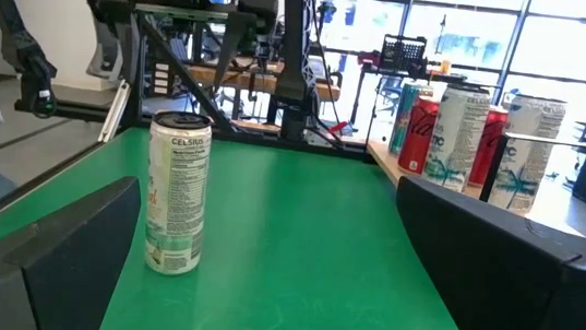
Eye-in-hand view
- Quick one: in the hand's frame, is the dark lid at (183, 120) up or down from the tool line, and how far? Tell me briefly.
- Move the gripper 4.8 centimeters down.
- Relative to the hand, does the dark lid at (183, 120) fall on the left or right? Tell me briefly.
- Left for the dark lid at (183, 120).
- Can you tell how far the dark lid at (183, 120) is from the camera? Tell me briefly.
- That's 33.5 centimeters.
